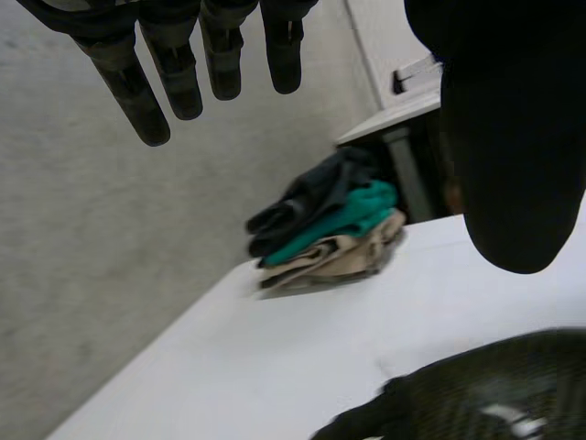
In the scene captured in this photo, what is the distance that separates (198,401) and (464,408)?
0.420 m

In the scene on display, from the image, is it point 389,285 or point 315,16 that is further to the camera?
point 315,16

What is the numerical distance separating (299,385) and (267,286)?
0.908 feet

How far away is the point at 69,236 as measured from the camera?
63.0 cm

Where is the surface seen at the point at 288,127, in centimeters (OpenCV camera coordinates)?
(-2.0, -37.2, 140.5)

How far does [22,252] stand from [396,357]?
0.580 meters

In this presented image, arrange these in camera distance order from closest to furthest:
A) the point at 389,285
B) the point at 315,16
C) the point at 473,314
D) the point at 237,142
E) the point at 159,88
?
the point at 473,314, the point at 389,285, the point at 159,88, the point at 237,142, the point at 315,16

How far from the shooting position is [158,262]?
0.777 meters

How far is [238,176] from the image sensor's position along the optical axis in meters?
1.073

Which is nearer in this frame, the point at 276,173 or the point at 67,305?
the point at 67,305

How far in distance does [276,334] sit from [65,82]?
616 millimetres

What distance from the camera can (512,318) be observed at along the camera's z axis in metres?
0.384

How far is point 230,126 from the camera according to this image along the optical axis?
1089mm

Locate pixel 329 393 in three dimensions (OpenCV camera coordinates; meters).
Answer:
(0.039, 0.187, 0.391)

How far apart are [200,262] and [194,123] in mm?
375

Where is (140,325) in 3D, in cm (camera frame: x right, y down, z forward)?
(-30.4, 20.4, 70.9)

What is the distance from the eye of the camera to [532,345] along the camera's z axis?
0.139m

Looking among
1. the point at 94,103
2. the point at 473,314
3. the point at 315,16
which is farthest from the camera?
the point at 315,16

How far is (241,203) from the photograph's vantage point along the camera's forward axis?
41.66 inches

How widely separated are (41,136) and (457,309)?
2.363ft

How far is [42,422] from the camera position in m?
0.541

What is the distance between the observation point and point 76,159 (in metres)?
0.671
